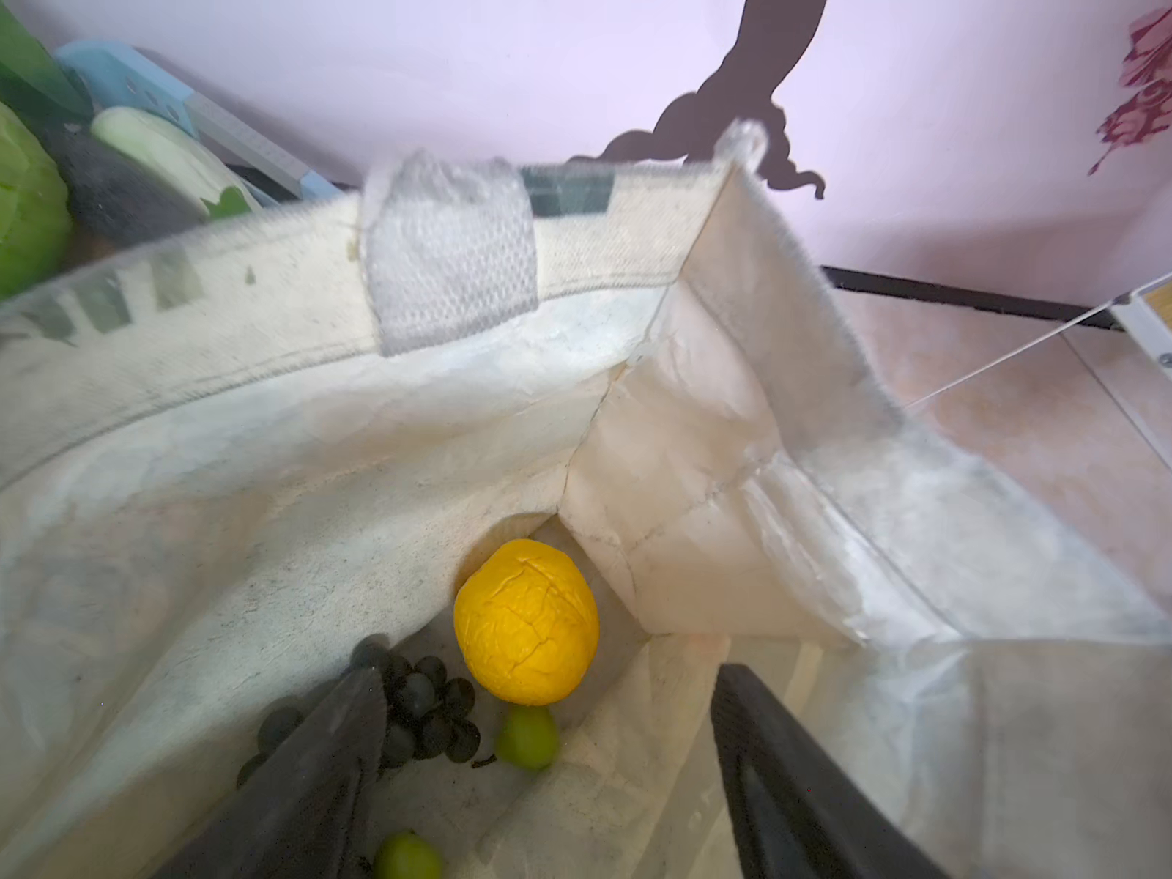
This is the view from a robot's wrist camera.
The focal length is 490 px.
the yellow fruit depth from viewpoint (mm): 226
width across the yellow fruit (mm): 70
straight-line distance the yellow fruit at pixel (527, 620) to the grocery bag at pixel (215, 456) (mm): 156
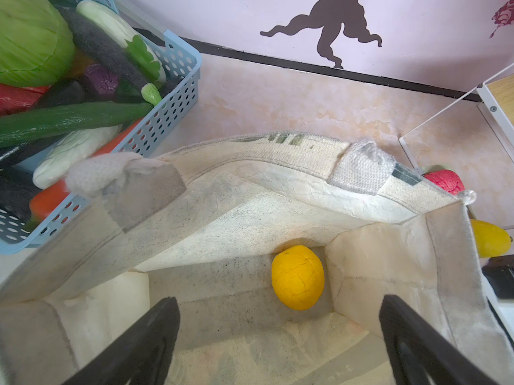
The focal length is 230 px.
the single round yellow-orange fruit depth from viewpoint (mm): 279
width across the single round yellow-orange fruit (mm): 69
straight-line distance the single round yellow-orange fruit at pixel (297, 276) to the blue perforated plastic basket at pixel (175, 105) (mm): 276
